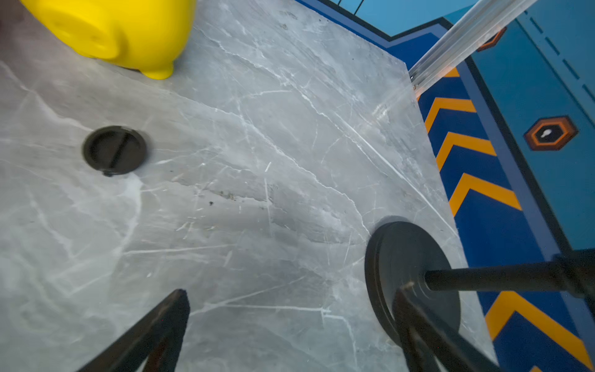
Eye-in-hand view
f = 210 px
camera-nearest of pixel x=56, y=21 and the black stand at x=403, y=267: pixel x=56, y=21
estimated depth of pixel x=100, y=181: 14.3 centimetres
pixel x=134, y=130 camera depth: 16.4 centimetres
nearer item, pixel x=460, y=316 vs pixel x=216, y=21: pixel x=460, y=316
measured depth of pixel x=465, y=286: 17.4 centimetres
